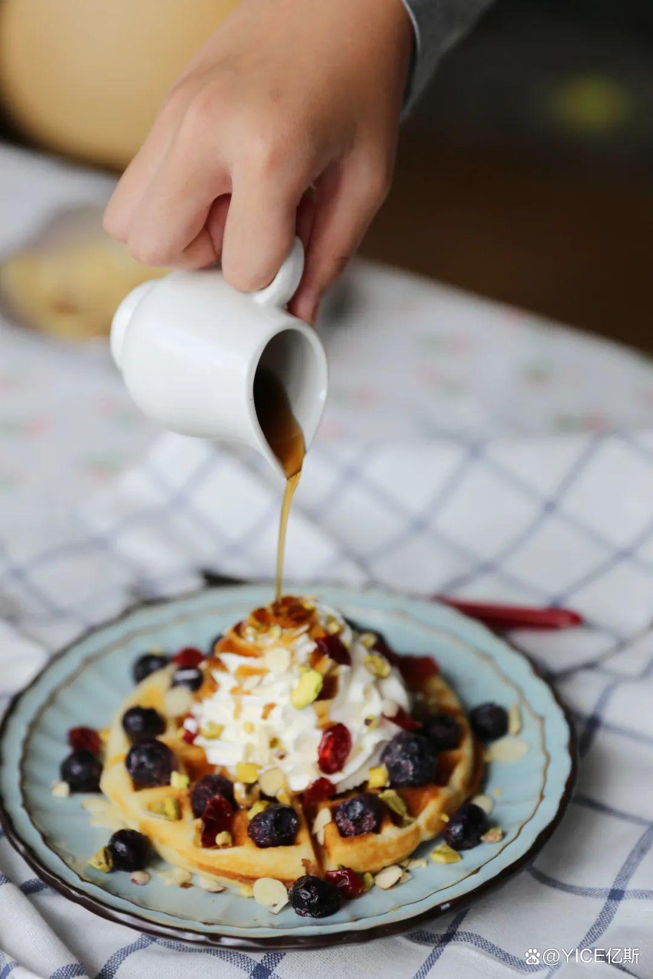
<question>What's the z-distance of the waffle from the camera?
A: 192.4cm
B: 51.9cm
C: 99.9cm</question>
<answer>B: 51.9cm</answer>
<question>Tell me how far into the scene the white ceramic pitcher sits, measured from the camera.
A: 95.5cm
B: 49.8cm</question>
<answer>B: 49.8cm</answer>
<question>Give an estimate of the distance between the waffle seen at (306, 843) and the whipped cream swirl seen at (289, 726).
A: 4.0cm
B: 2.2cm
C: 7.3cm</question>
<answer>A: 4.0cm</answer>
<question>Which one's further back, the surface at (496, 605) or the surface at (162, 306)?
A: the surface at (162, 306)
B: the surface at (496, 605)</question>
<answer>B: the surface at (496, 605)</answer>
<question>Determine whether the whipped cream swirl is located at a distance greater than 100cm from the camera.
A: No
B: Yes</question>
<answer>A: No</answer>
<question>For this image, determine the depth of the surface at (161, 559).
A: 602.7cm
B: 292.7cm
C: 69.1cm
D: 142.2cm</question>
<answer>C: 69.1cm</answer>
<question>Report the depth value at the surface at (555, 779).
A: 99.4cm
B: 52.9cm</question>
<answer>B: 52.9cm</answer>
